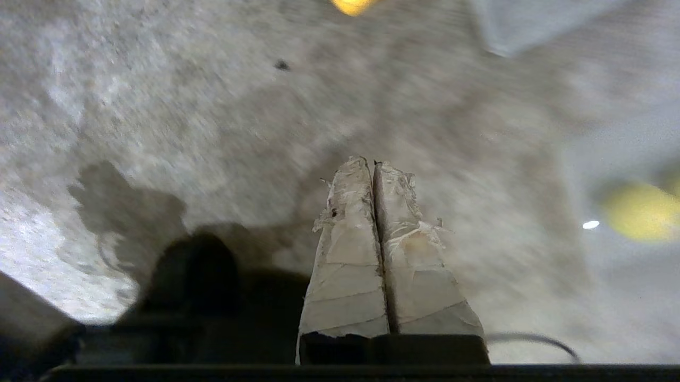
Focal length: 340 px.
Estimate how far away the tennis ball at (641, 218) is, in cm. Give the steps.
Physical span: about 6.8 cm
Opposite edges: (641, 182), (641, 241)
Apparent span = 241 - 182 = 59 px
Depth = focal length * physical span / apparent span = 340 * 6.8 / 59 = 39.2 cm
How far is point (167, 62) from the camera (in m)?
0.393
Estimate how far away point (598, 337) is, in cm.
58.0
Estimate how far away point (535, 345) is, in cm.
61.0
